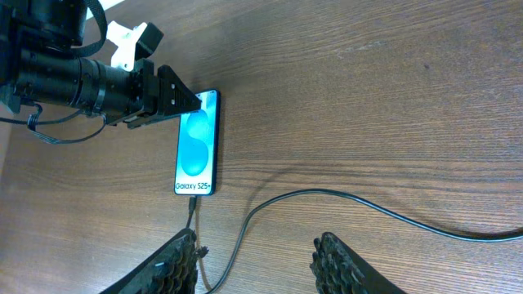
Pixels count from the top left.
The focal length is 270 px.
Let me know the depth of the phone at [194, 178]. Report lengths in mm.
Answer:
Looks like 388 mm.
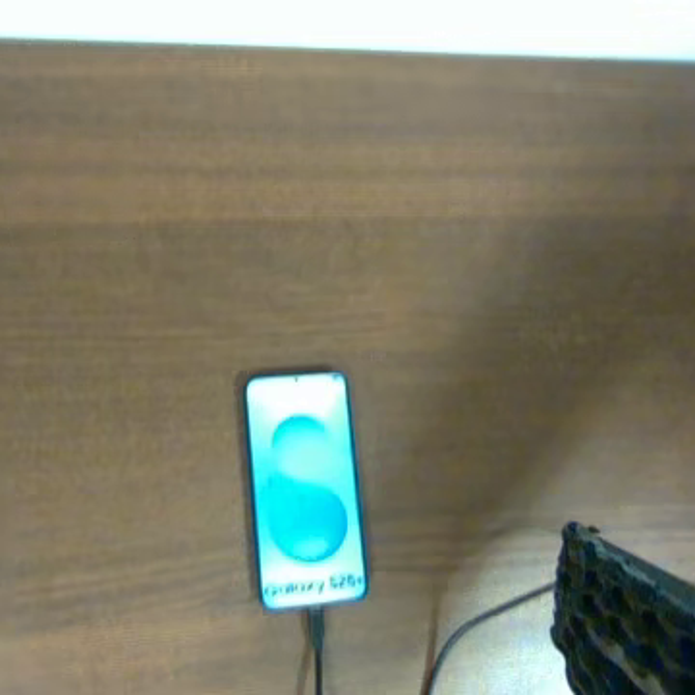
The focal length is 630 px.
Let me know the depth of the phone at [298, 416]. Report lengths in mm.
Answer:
Looks like 447 mm.
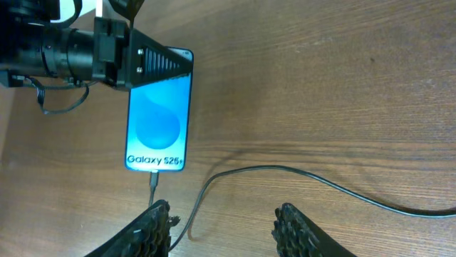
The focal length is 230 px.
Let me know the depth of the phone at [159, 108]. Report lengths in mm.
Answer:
Looks like 289 mm.
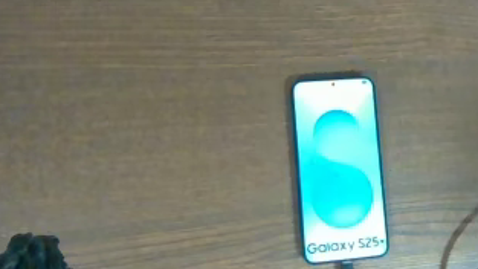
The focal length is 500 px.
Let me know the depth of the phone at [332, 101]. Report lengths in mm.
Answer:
Looks like 443 mm.
